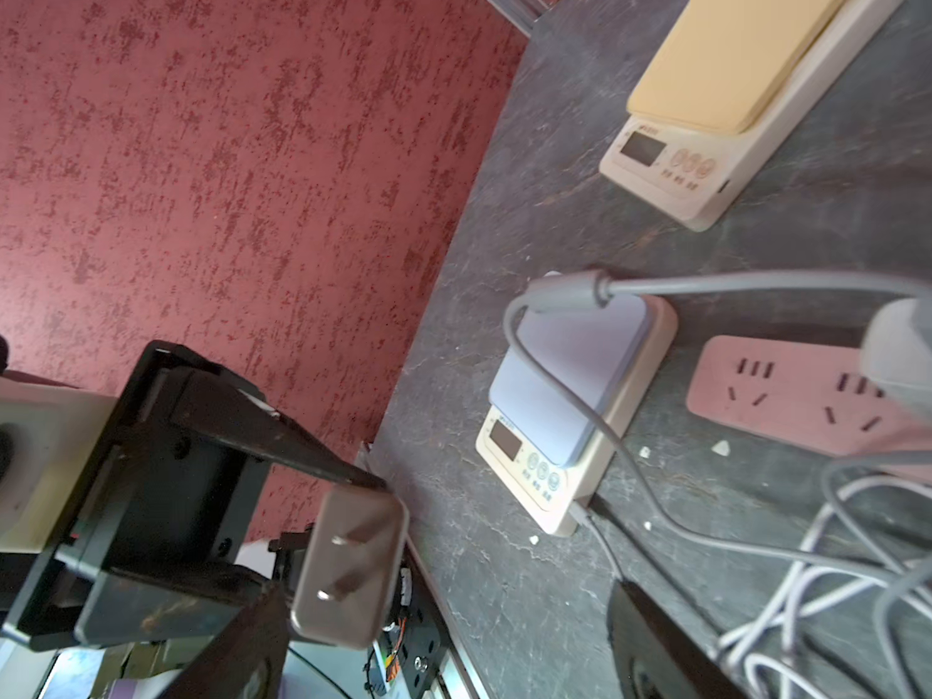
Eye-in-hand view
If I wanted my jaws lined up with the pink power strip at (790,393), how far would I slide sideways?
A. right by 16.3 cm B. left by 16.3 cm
A
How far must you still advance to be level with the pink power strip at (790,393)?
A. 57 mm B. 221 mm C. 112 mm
C
